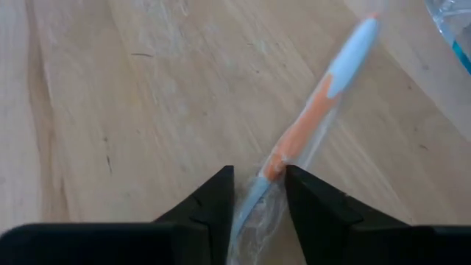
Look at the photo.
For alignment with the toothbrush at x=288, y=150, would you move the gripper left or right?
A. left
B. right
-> B
